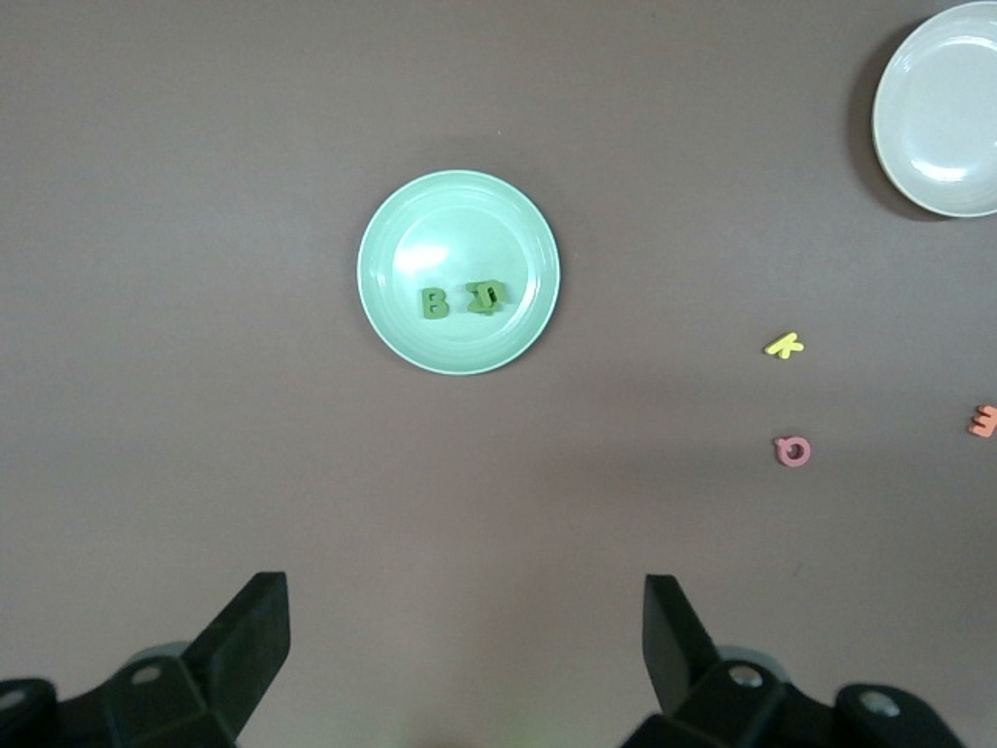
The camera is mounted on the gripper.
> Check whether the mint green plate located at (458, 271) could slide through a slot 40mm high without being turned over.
Yes.
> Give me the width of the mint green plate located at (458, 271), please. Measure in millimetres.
It's about 199mm across.
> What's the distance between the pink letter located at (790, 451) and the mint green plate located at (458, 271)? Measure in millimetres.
Close to 402mm.
